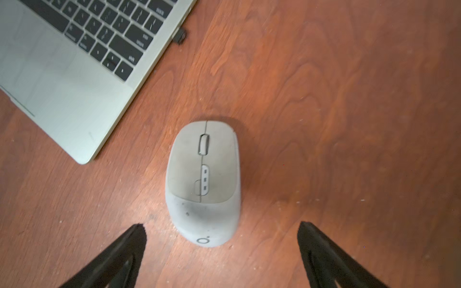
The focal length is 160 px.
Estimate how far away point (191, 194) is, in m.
0.12
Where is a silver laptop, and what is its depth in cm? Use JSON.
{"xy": [82, 50], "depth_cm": 18.0}
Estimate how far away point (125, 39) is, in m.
0.18
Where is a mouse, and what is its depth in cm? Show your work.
Location: (202, 182)
Endpoints: (165, 184), (240, 184)
Apparent size = 240 - 165 = 75 px
True size ~ 6.1 cm
Depth = focal length * true size / apparent size = 160 * 6.1 / 75 = 13.0 cm
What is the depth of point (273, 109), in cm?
16.1
